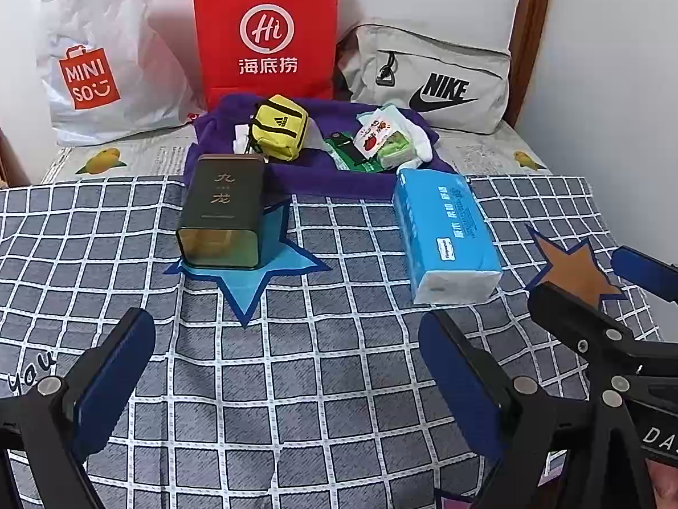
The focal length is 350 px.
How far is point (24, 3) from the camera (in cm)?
46.0
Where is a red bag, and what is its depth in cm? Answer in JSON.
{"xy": [265, 16], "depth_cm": 48.2}
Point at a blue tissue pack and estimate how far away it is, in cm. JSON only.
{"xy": [452, 258], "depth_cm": 30.0}
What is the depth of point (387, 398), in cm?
26.1
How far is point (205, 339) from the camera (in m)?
0.297
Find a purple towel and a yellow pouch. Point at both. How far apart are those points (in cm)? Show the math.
Purple towel: at (313, 173), depth: about 42.1 cm
Yellow pouch: at (278, 124), depth: about 45.9 cm
Gap across the image: about 8.3 cm
Depth gap = 45.9 - 42.1 = 3.8 cm
Total distance = sqrt(gap across the image^2 + depth gap^2) = sqrt(8.3^2 + 3.8^2) = 9.1 cm
